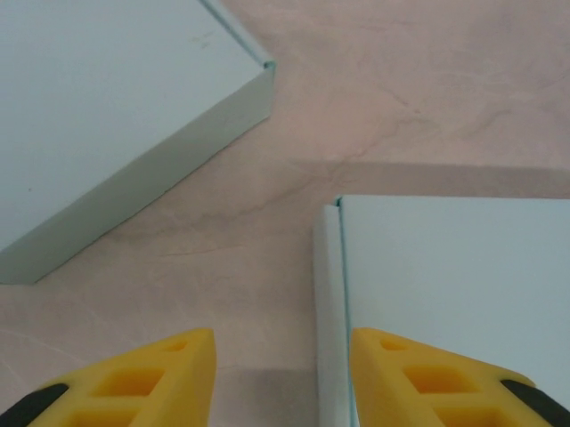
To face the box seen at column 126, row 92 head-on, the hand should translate 6.7 centimeters left and 5.4 centimeters up.
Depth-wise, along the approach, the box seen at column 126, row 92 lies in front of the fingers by 8.9 centimeters.
